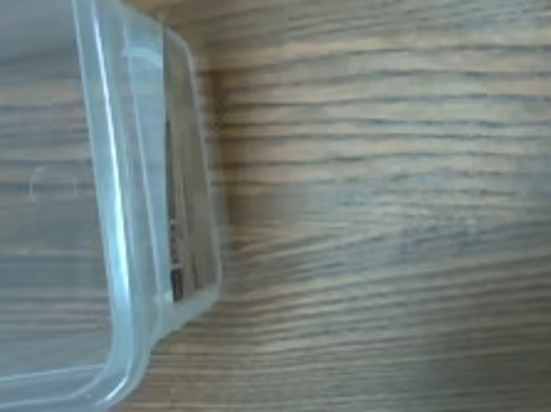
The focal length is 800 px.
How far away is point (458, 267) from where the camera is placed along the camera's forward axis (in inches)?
11.27

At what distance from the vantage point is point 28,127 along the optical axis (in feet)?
1.089

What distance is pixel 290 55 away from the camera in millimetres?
300

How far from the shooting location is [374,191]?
0.294 m

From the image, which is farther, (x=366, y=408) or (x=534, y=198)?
(x=366, y=408)

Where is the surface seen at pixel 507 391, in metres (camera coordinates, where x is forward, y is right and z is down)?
(0.283, 0.082, 0.065)

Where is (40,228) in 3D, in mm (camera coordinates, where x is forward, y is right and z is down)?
(332, -94, 8)

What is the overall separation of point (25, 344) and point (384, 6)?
0.645ft

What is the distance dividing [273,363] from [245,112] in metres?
0.096

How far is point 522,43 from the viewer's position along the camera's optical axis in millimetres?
276

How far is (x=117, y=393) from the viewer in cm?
21.7

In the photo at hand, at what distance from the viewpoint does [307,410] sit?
0.998 feet

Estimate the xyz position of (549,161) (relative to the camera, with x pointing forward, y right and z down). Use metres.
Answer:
(0.276, 0.097, -0.016)

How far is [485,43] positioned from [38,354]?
214mm

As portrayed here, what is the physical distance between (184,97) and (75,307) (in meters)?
0.096

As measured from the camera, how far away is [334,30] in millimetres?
295

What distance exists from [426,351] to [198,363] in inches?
3.44

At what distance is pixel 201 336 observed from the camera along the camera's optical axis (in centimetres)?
31.5

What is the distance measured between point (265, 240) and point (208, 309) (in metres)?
0.035
